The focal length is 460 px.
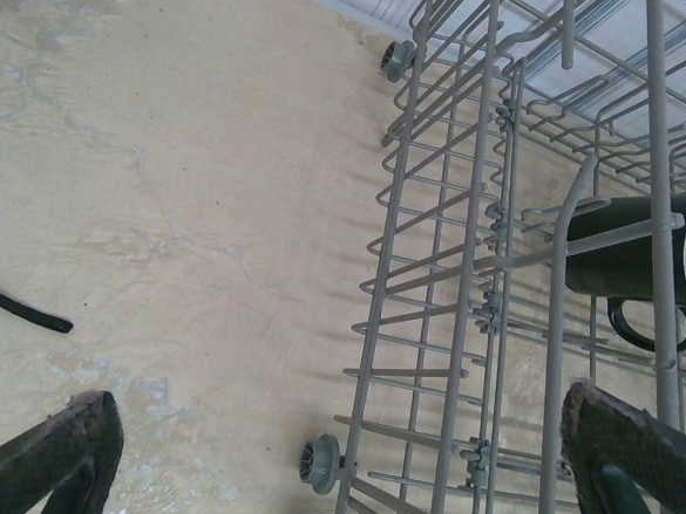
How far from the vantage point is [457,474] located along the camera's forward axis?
1.151ft

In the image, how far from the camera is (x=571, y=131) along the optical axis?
475mm

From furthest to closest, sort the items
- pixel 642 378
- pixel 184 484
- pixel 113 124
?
pixel 642 378, pixel 113 124, pixel 184 484

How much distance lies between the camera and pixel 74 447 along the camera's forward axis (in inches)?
3.07

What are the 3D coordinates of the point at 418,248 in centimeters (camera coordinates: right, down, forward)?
(6.3, -0.7, 38.8)

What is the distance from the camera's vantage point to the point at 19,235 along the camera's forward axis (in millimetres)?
274

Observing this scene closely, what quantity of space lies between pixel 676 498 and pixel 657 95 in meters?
0.130

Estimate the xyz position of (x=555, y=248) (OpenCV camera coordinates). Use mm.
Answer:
(77, -3, 167)

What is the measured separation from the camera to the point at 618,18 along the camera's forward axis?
427 mm

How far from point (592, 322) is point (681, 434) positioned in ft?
1.349

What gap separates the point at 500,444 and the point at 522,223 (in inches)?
7.59

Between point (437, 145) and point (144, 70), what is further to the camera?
point (437, 145)

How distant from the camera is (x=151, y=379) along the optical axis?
286 mm

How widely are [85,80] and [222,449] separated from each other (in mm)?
269

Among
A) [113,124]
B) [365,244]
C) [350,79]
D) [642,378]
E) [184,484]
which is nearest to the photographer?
[184,484]

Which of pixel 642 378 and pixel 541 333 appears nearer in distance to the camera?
pixel 541 333

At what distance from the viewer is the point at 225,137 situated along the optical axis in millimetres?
344

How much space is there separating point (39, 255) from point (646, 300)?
419mm

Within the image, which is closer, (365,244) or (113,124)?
(113,124)

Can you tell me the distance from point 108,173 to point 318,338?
0.608ft

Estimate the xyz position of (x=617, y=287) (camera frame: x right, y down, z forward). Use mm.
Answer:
(205, 23, 344)

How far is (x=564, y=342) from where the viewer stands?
0.411 meters

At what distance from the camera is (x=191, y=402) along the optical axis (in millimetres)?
292
